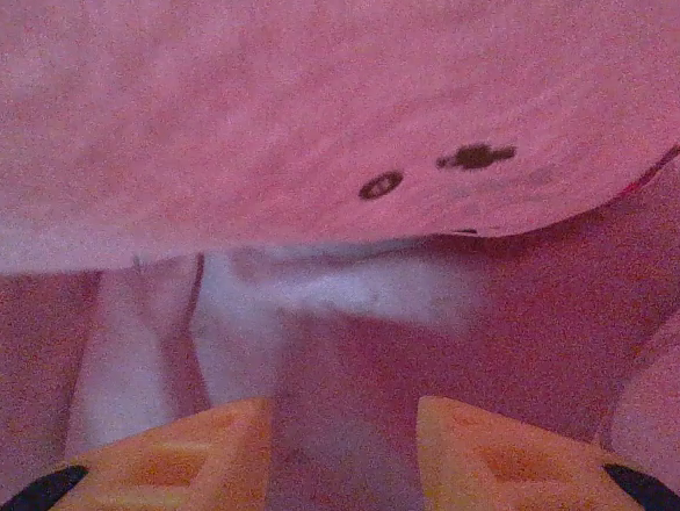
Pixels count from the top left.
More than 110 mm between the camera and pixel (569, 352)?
Yes.
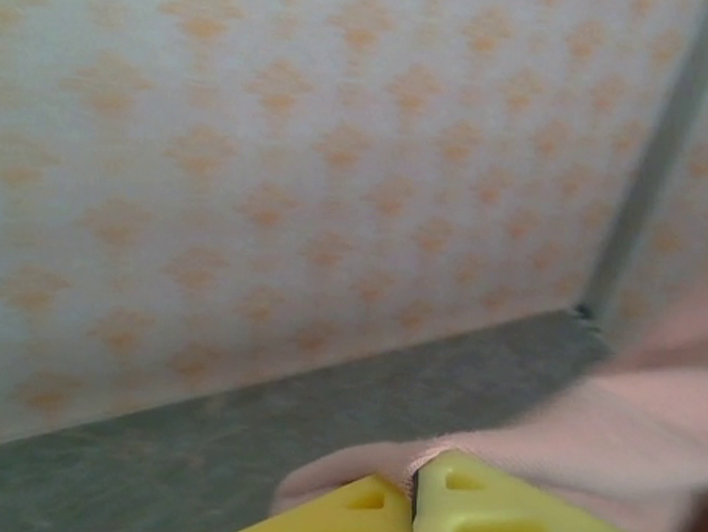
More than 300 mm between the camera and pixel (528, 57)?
Yes.
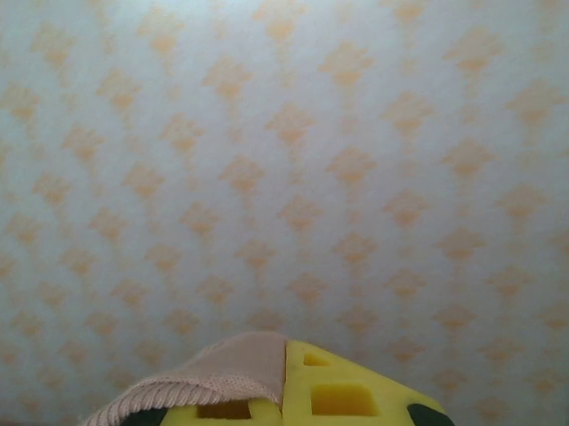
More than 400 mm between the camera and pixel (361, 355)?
Yes.
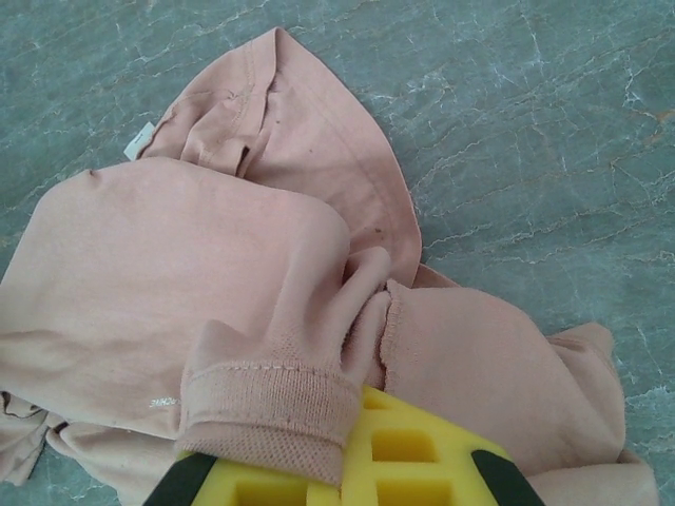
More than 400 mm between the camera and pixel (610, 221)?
No.
